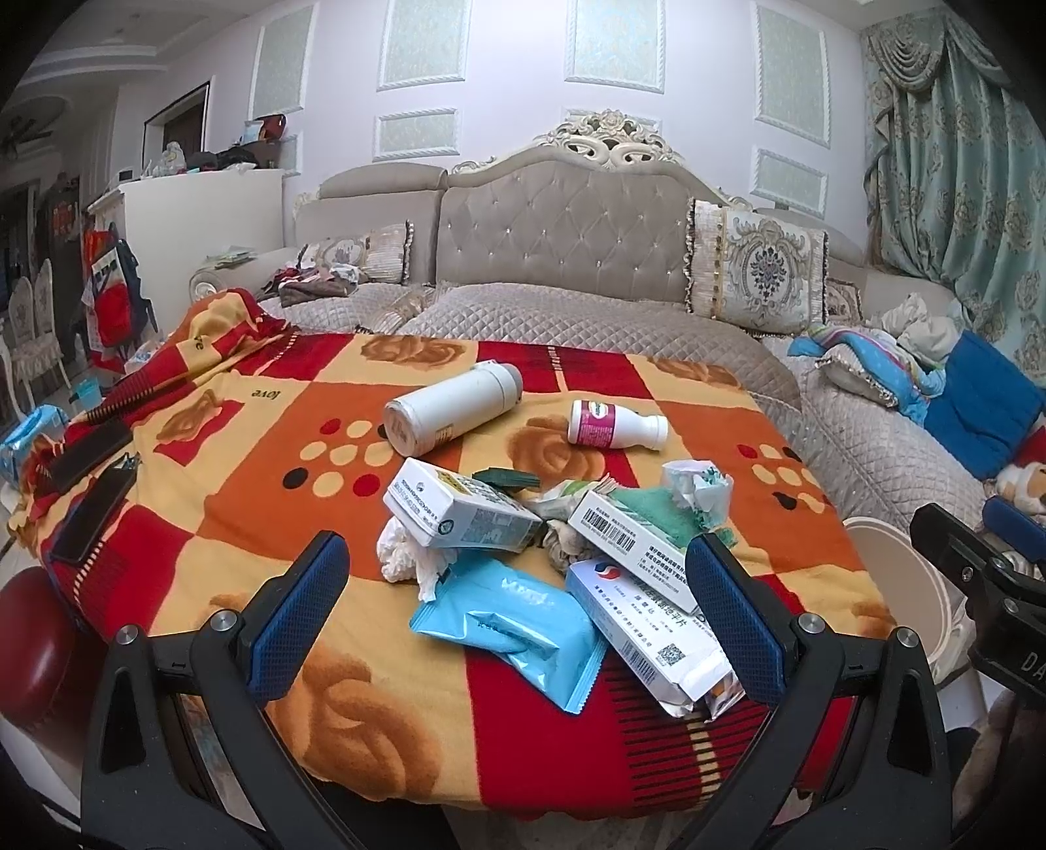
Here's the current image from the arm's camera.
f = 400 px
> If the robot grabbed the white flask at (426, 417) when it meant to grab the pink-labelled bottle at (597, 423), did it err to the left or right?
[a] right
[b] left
[b]
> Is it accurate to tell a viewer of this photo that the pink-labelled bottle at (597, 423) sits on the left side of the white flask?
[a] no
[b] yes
[a]
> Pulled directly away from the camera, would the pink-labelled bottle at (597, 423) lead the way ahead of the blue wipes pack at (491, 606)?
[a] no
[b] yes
[b]
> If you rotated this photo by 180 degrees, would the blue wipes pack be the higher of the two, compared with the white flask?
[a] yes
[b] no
[a]
